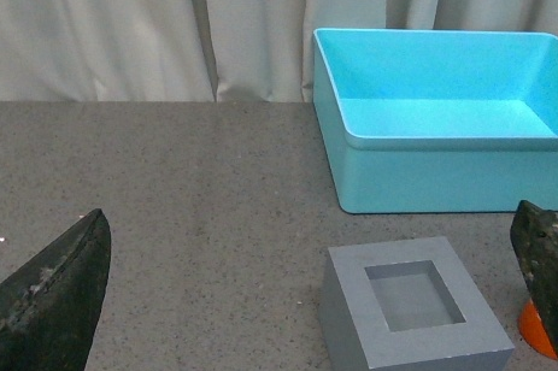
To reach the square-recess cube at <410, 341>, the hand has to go right.
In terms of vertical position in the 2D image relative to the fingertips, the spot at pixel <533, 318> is further down.
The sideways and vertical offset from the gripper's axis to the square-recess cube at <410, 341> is 8 centimeters right and 18 centimeters down.
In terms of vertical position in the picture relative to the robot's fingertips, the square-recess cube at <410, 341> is further down.
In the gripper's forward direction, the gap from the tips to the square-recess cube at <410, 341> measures 10 centimeters.
